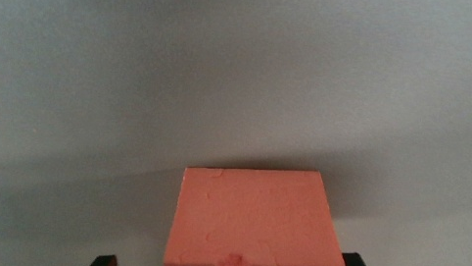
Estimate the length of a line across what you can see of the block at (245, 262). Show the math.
Physical size ≈ 6.0 cm
Edge pixels: (165, 262), (343, 262)
Apparent size = 343 - 165 = 178 px
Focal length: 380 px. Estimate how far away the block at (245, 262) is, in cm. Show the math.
Distance from the camera = focal length × physical size / apparent size = 380 × 6.0 / 178 = 12.8 cm
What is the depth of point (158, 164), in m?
0.178
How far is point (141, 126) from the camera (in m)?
0.168
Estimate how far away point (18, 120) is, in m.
0.168
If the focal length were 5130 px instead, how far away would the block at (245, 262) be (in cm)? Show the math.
Distance from the camera = focal length × physical size / apparent size = 5130 × 6.0 / 178 = 172.9 cm
